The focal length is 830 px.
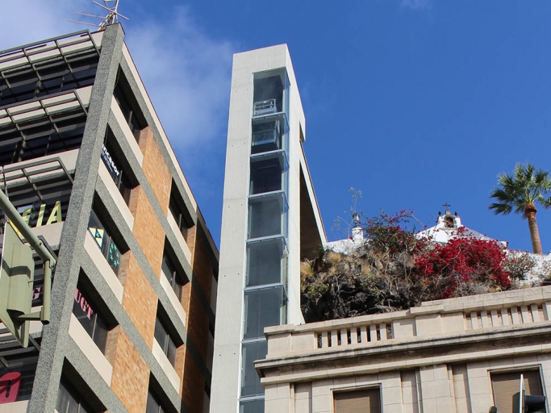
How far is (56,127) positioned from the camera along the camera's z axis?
28528mm

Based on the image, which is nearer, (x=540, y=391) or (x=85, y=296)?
(x=540, y=391)

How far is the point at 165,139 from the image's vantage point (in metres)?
34.8

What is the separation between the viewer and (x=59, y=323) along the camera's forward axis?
22903mm

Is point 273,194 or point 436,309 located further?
point 273,194

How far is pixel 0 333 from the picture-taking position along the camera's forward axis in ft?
77.5

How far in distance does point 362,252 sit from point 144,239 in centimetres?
1475

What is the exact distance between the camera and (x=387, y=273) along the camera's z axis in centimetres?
3903

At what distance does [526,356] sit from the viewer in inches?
764

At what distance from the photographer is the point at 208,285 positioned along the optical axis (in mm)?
37186

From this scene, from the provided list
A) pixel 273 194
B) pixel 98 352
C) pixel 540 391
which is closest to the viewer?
pixel 540 391

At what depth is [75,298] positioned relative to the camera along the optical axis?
25091 millimetres

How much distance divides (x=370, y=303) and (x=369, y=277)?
149cm

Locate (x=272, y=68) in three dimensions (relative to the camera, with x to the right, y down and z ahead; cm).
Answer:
(-14, -611, 3700)

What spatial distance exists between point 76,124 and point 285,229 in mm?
9159

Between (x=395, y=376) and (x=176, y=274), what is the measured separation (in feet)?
51.7

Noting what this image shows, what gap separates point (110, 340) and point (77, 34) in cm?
1186

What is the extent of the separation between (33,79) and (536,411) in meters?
24.4

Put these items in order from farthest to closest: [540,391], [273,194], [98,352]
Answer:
[273,194]
[98,352]
[540,391]

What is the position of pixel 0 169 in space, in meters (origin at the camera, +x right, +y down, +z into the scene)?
(-9.21, -1.23, 27.90)

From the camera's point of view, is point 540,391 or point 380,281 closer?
point 540,391

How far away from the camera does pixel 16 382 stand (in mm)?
23059

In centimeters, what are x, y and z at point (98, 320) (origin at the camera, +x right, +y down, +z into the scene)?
(-563, 364, 2654)
